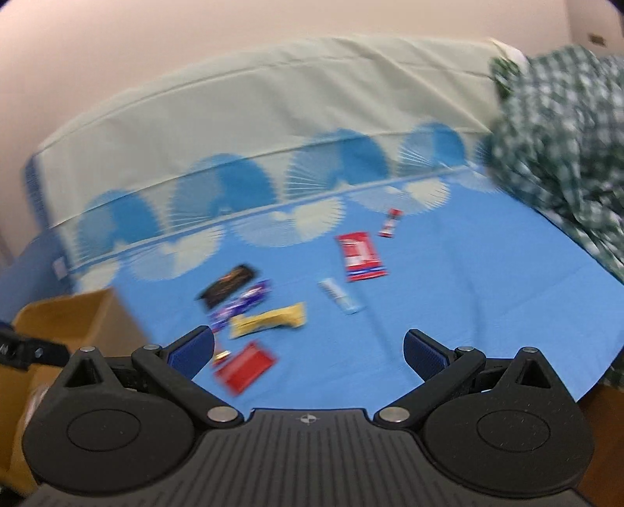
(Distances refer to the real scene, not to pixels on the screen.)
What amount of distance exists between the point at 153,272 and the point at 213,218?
0.657 feet

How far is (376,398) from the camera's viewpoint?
32.4 cm

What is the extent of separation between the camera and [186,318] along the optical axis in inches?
19.40

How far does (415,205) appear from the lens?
670mm

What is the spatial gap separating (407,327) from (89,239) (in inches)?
30.63

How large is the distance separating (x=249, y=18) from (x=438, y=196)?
71.2 cm

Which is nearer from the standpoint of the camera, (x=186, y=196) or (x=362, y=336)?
(x=362, y=336)

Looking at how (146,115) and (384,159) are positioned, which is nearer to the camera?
(146,115)

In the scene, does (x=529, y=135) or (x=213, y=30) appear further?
(x=213, y=30)

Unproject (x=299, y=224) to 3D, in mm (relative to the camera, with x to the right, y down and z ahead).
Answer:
(-21, -86, 674)

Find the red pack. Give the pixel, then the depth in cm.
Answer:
(245, 366), 39.0 cm

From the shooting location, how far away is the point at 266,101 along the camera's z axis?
0.616 m

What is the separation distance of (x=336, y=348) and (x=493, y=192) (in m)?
0.632

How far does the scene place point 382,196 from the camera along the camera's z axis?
0.715 m

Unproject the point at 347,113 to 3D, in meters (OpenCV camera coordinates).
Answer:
(0.096, -0.369, 0.660)

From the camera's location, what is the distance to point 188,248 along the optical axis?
0.667 metres

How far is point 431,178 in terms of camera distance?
2.442 ft

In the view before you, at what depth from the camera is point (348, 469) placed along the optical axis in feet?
0.135
